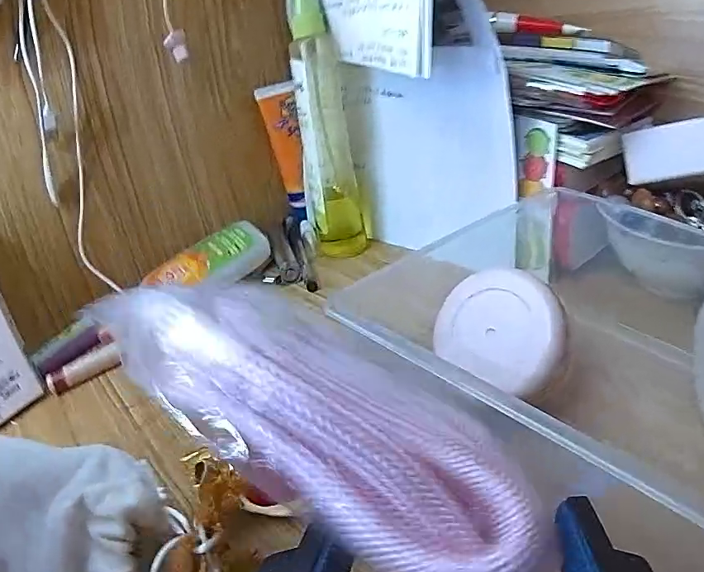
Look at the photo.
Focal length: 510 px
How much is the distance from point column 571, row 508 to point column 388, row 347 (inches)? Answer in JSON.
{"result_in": 3.5}
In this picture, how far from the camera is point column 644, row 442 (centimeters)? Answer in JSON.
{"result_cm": 19.2}
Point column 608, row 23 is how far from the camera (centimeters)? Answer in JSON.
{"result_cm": 30.9}
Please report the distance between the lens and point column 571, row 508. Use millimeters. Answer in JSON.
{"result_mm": 92}
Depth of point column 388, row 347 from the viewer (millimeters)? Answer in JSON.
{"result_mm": 172}
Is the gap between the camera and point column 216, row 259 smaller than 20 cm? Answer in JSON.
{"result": false}
